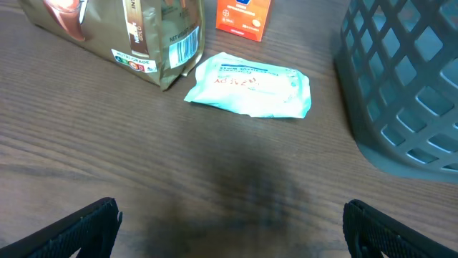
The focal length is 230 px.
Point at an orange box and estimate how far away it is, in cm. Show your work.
Position in the image: (242, 15)
Edge pixels: (217, 17), (266, 20)
Size in pixels = sqrt((266 - 217)^2 + (20 - 17)^2) = 49 px
True size: about 6.7 cm
Depth = focal length * true size / size in pixels = 230 * 6.7 / 49 = 31.4 cm
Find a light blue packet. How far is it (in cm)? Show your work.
Position in the image: (258, 89)
Edge pixels: (196, 74), (310, 102)
Size in pixels = sqrt((310 - 196)^2 + (102 - 74)^2) = 117 px
True size: about 12.7 cm
Depth = focal length * true size / size in pixels = 230 * 12.7 / 117 = 25.0 cm
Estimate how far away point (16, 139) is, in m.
0.21
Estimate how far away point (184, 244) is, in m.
0.17
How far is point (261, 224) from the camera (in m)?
0.19
